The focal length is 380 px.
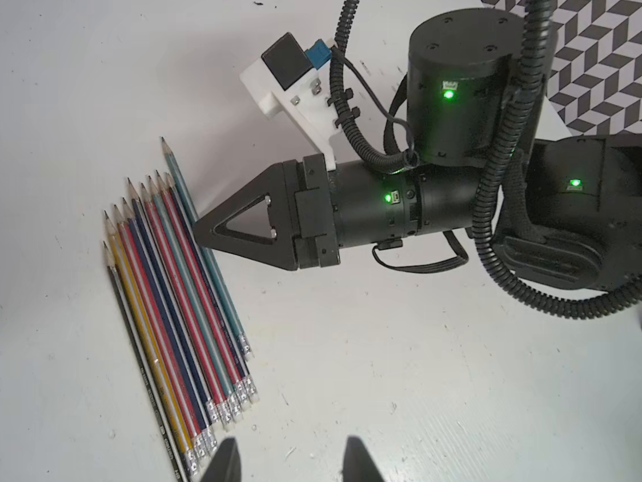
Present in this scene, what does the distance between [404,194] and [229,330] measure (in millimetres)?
160

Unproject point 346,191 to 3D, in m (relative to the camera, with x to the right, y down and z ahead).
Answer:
(0.016, -0.029, 0.246)

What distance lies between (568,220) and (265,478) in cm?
24.2

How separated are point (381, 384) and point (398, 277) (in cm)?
9.7

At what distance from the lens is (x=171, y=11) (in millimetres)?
370

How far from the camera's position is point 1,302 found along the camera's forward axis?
0.750ft

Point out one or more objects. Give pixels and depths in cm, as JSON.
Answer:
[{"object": "pencils", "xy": [178, 306], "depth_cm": 28.0}]

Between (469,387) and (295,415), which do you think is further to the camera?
(469,387)

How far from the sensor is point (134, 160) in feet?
0.990

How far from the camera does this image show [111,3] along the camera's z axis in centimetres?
34.1

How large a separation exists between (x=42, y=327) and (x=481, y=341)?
386 mm

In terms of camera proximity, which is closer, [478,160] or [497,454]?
[478,160]

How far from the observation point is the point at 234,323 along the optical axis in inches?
11.62

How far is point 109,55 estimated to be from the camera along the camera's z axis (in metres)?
0.323

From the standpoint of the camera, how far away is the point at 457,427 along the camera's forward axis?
362 millimetres

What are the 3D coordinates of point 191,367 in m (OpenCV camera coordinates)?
(-0.095, 0.087, 0.271)

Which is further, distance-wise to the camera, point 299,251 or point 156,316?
point 156,316

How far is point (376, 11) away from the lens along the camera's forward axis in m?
0.520
